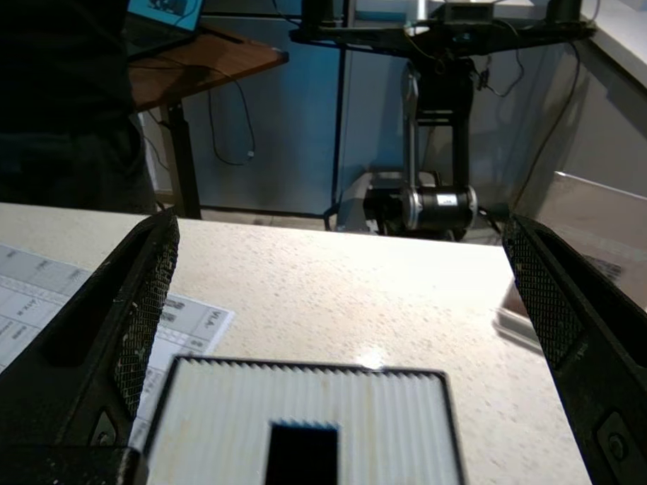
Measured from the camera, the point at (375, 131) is 1.8m away.
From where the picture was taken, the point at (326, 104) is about 1.7m away.
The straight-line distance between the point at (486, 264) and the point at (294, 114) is 1.3m.
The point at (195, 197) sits 1.5m from the camera.
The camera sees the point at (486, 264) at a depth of 0.5m.
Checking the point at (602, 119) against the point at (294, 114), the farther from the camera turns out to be the point at (294, 114).
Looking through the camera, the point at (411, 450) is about 0.2m away.
